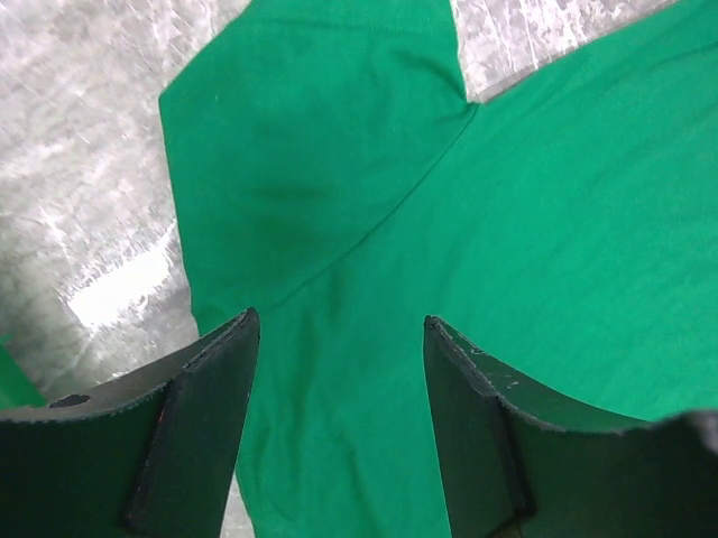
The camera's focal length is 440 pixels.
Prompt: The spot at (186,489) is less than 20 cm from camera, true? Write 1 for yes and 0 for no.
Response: 1

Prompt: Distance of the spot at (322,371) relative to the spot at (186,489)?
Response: 171 mm

